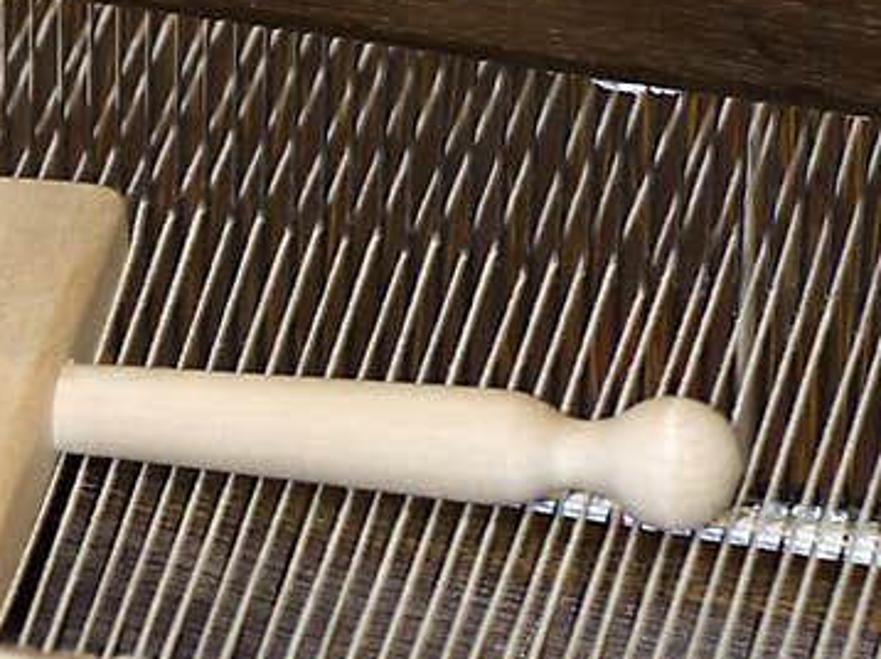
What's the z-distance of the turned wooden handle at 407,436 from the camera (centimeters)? 112.0 centimeters
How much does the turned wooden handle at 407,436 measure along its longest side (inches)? 4.8 inches
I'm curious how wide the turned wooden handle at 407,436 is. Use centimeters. 2.0 centimeters
